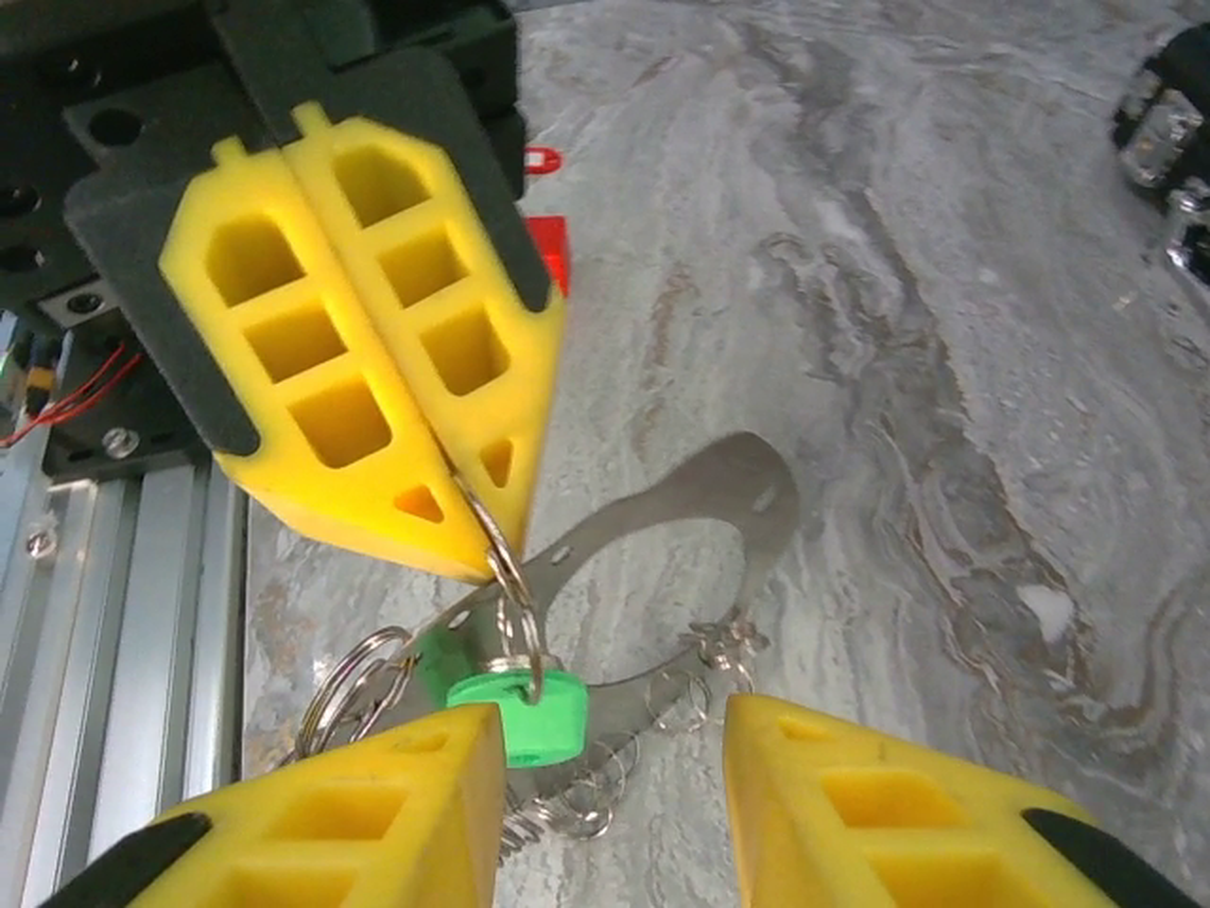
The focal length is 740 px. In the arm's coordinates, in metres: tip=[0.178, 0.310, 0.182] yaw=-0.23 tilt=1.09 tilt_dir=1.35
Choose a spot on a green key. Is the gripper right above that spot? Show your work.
Green key: at (520, 715)
Spot straight below the gripper: (628, 896)
Gap right in the picture: about -0.014 m
Gap up in the picture: about 0.007 m
Picture right, in the arm's axes = (cos(yaw), sin(yaw)) = (cos(-0.23), sin(-0.23)) = (0.974, -0.228)
Picture up, in the arm's axes = (-sin(yaw), cos(yaw)) = (0.228, 0.974)
Move = gap right * picture right + gap up * picture up = -0.014 * (0.974, -0.228) + 0.007 * (0.228, 0.974) = (-0.012, 0.010) m
Target = tip + move = (0.178, 0.310) + (-0.012, 0.010) = (0.166, 0.320) m
Distance to move = sqrt((-0.012)^2 + 0.010^2) = 0.016 m
Lined up (within 0.02 m)? 0.016 < 0.02, so yes
